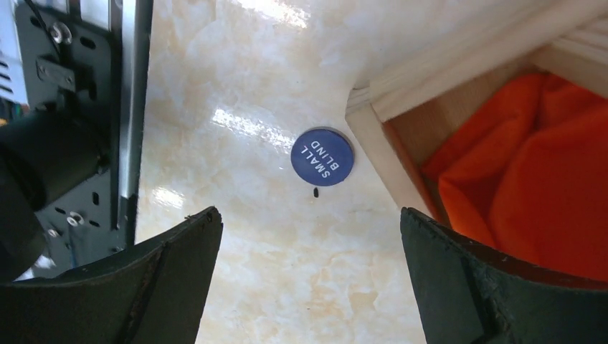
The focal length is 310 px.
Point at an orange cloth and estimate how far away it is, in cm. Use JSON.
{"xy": [545, 118], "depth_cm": 16.7}
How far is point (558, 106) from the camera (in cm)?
16.2
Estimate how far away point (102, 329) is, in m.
0.065
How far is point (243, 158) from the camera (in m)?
0.252
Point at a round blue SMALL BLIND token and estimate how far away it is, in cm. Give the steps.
Pixel: (322, 150)
Edges: (291, 157), (353, 157)
Span in the image = 353 - 291 = 62 px
Physical span ≈ 4.8 cm
Distance = focal length · physical span / span in the image = 310 · 4.8 / 62 = 24.0 cm
